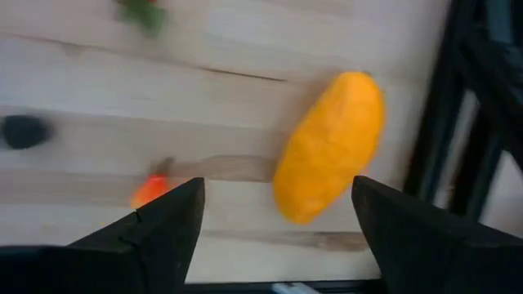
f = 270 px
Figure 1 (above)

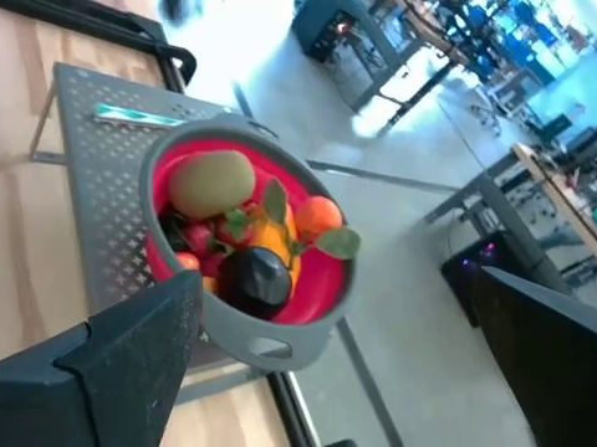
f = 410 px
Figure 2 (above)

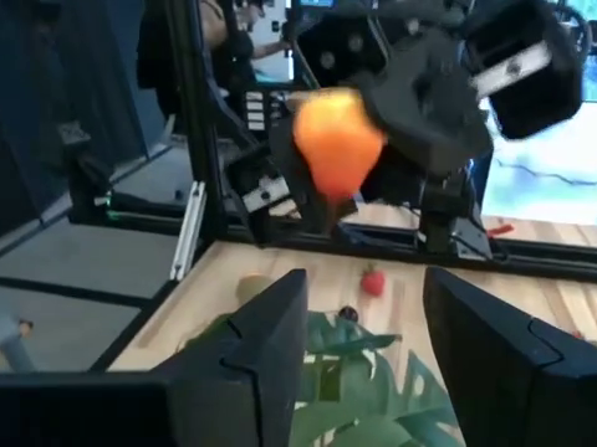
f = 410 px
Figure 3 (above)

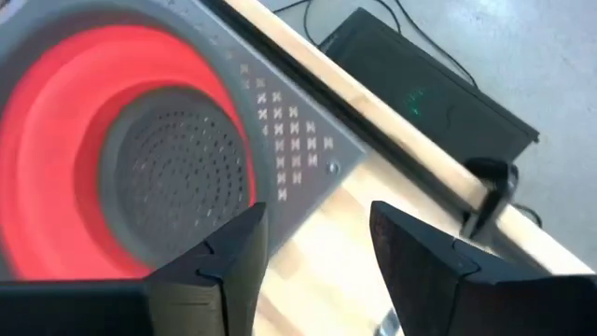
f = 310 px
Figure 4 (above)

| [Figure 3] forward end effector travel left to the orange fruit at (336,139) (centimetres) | 4.0 |
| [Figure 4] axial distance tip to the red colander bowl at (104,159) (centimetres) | 12.5 |
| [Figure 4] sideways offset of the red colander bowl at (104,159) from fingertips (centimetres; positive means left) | 16.1 |
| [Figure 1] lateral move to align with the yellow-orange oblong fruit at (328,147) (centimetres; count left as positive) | -3.4 |
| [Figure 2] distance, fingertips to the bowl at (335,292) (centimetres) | 24.1 |
